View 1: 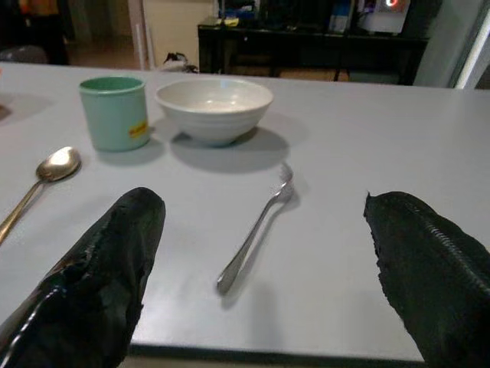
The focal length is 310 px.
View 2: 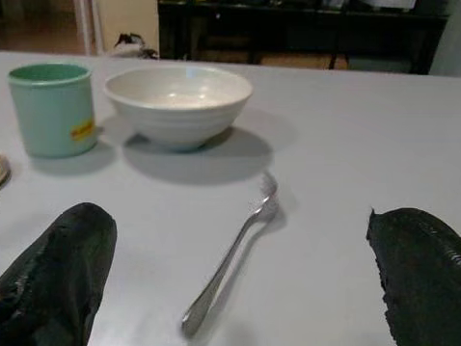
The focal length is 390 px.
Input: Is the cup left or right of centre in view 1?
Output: left
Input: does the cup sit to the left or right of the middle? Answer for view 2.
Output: left
